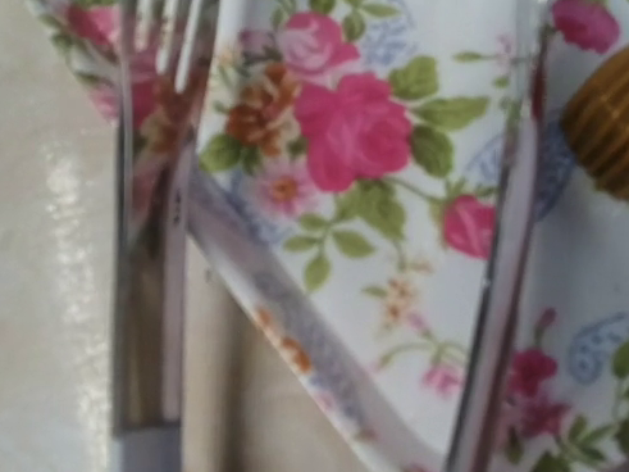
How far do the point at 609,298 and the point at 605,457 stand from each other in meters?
0.032

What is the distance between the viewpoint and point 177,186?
108 millimetres

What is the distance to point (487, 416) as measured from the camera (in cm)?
9.6

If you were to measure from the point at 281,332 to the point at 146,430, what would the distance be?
0.026m

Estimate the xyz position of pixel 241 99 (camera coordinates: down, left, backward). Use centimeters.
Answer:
(-2.8, 1.5, -13.2)

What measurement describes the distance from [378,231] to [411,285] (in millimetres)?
12

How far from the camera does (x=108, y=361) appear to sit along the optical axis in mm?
120

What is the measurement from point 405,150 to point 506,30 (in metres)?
0.036

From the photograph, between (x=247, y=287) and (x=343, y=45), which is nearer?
(x=247, y=287)

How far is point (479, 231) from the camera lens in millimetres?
121

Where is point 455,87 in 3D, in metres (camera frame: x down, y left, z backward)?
(-0.030, -0.029, -0.130)

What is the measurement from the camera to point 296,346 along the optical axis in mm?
104

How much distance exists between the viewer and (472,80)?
0.427 ft

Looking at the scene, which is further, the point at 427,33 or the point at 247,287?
the point at 427,33

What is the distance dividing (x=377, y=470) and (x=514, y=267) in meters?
0.041

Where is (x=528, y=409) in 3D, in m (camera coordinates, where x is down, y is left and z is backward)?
(0.031, -0.038, -0.112)

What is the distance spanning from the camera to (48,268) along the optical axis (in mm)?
126

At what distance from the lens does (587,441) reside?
0.102 meters

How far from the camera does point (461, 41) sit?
5.22 inches

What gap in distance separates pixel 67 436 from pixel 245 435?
0.113 feet
